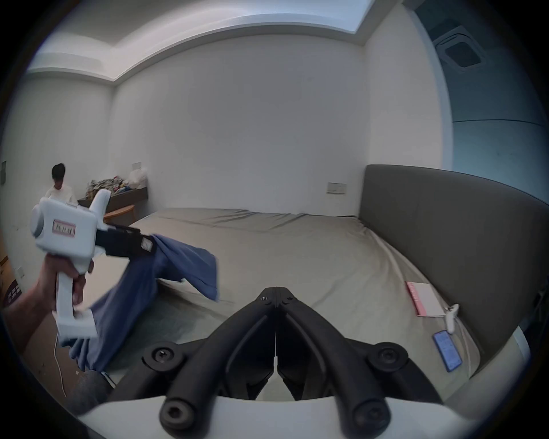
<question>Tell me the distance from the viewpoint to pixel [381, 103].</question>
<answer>36.3 in</answer>
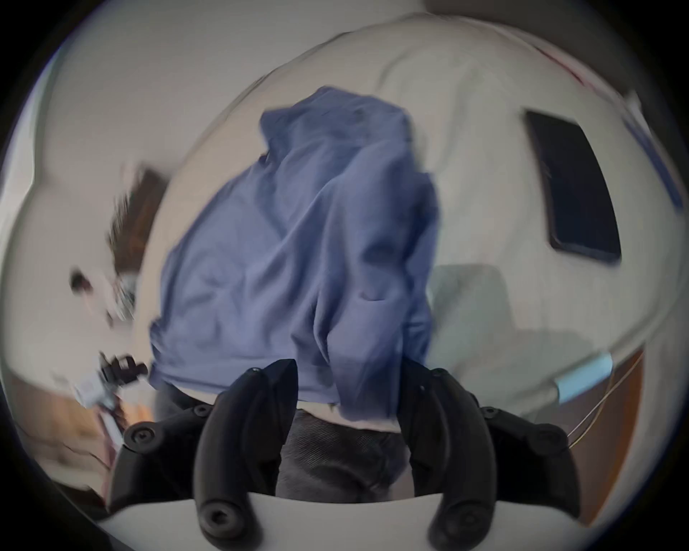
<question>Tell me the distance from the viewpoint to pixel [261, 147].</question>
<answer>11.4 in</answer>
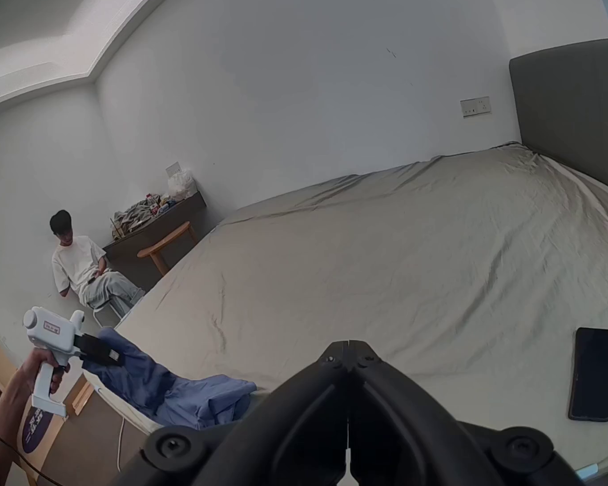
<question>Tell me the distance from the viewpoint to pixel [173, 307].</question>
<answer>34.9 in</answer>
